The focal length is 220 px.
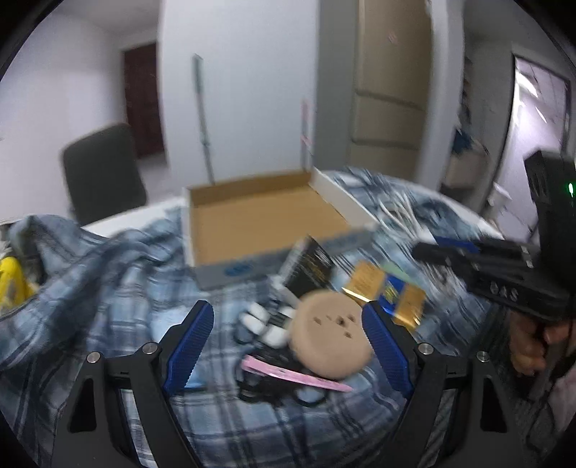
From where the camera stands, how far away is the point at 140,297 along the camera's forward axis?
0.190m

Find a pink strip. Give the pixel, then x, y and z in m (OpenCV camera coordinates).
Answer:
(295, 374), at (0.006, 0.097, 0.143)

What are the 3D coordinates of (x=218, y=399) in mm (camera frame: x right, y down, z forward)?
(-56, 127, 140)

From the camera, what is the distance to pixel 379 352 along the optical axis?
0.256 ft

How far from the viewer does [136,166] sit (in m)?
0.833

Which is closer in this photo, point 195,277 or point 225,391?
point 225,391

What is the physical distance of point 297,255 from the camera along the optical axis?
215 mm

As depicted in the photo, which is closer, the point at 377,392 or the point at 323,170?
the point at 377,392

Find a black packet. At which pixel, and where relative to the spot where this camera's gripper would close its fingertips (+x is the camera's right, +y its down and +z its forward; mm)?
(310,268), offset (21, -10, 78)

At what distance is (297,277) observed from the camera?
19.8cm

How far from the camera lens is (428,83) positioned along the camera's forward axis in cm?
81.9

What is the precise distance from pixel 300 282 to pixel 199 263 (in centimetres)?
13.5

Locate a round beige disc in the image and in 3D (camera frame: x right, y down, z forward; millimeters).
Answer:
(329,333), at (34, 74, 169)

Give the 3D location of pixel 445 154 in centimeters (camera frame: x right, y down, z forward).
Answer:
(120.8, -67.6, 128.2)

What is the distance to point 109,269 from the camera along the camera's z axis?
199mm

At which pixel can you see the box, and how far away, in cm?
(190,230), 26.6 cm

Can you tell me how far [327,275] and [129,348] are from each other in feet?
0.718

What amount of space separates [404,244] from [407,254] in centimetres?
2.0

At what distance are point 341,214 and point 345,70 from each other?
95.5cm

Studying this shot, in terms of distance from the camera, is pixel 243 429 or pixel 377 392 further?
pixel 377 392

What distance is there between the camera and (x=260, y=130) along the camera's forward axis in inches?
49.32
